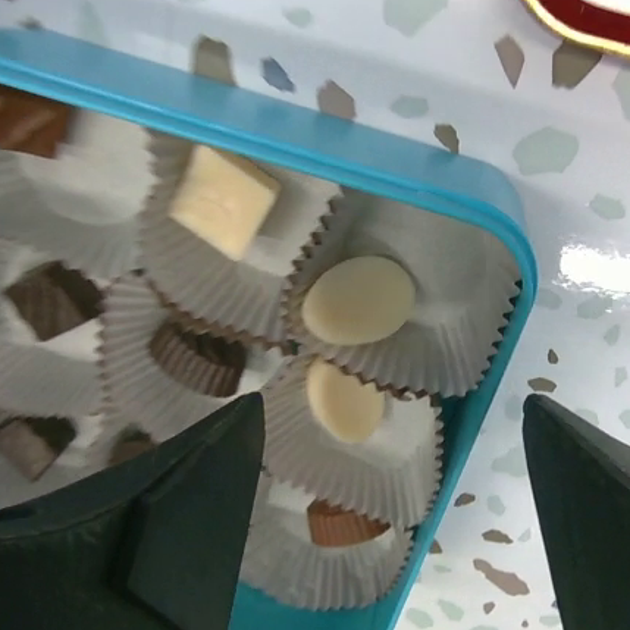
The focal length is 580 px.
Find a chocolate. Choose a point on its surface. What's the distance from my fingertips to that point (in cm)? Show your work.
Where the fingertips would meet: at (392, 409), depth ≈ 14.9 cm
Chocolate: at (55, 300), depth ≈ 21.2 cm
Forward = object depth − fingertip depth = 21.2 − 14.9 = 6.3 cm
Right of the fingertips ≈ -12.5 cm
Down from the fingertips ≈ -3.2 cm
Straight-line distance = √(forward² + right² + down²) = √(6.3² + (-12.5)² + (-3.2)²) = 14.4 cm
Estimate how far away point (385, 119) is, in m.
0.179
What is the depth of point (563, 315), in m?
0.201
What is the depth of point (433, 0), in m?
0.163
